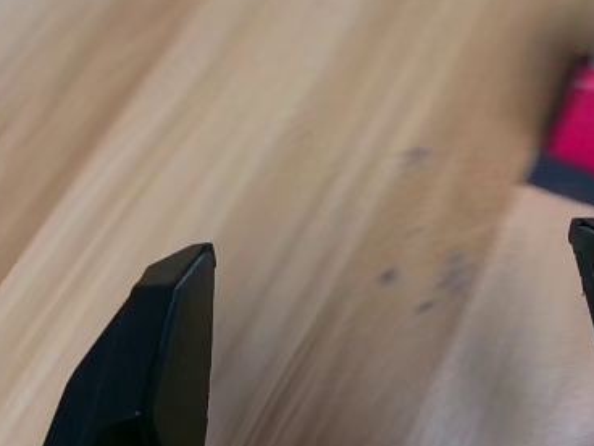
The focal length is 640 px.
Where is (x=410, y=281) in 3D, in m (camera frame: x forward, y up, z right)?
(0.198, -0.018, 0.036)

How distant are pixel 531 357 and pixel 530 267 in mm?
28

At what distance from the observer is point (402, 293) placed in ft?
0.65

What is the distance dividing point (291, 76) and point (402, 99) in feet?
0.14

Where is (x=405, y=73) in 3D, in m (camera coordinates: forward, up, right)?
(0.231, 0.054, 0.040)

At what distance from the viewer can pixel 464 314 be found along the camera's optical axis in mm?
192

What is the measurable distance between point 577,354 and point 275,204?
0.343 ft

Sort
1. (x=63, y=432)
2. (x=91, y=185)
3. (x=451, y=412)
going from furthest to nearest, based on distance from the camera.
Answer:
(x=91, y=185)
(x=451, y=412)
(x=63, y=432)

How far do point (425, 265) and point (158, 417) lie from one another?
0.429ft

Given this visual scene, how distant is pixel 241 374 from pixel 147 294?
9.7 cm

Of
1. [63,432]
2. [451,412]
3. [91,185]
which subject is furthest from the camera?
[91,185]

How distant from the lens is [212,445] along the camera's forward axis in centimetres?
18.5

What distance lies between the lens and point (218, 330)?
199mm

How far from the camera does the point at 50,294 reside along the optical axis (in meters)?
0.21

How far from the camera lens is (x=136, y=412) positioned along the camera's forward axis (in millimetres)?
80

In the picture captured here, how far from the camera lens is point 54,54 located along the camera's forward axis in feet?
0.83

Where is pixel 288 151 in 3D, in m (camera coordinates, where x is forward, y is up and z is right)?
(0.223, 0.025, -0.003)

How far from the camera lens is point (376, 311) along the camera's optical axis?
196 millimetres

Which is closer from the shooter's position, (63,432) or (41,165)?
(63,432)

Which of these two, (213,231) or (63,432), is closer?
(63,432)

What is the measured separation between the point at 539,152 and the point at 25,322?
177 millimetres

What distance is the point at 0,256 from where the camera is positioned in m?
0.22

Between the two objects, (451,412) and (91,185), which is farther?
(91,185)
